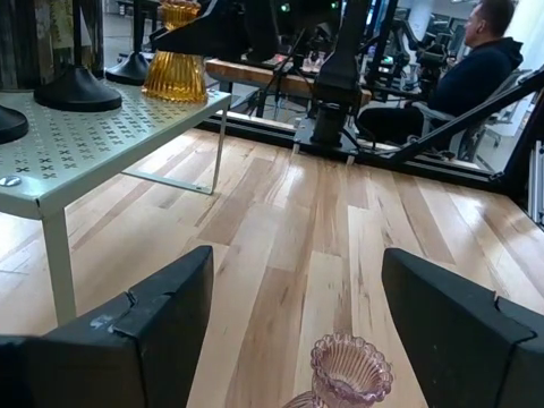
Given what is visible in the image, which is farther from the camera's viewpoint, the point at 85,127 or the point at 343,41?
the point at 343,41

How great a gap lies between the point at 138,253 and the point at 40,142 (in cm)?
16.3

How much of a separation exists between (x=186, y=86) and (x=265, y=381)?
29.6 cm

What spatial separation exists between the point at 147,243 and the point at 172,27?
226 mm

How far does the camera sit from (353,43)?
0.650m

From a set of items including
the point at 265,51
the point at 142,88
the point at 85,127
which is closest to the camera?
the point at 85,127

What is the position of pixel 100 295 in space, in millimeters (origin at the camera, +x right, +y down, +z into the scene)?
(-153, 82, 324)

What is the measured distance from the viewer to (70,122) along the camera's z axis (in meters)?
0.292

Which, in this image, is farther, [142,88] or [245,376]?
[142,88]

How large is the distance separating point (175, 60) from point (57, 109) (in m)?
0.127

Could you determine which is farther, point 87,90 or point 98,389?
point 87,90

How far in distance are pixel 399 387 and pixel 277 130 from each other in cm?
59.5

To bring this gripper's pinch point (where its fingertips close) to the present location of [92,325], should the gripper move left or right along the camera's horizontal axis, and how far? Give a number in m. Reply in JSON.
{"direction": "left", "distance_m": 0.040}

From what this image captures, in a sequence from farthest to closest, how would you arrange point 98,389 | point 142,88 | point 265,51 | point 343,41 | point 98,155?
point 343,41
point 142,88
point 265,51
point 98,155
point 98,389

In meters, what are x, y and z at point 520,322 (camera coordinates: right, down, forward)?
(0.044, 0.021, 0.064)

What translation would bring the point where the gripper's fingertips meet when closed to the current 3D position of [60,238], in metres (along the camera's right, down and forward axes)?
(-0.130, -0.001, 0.098)

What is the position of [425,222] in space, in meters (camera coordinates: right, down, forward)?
(0.235, 0.029, 0.563)

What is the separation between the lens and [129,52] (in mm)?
462

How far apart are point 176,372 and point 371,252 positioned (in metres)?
0.412

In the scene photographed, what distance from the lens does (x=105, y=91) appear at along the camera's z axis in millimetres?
336

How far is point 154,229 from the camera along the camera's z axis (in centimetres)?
42.3

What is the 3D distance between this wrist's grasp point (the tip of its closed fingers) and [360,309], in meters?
0.281

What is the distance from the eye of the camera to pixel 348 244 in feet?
1.533

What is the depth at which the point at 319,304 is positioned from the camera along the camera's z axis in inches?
14.28

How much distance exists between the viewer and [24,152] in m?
0.232

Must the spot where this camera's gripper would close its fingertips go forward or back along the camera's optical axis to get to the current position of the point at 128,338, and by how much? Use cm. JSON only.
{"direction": "back", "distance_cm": 5.2}

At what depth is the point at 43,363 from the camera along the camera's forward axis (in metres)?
0.037
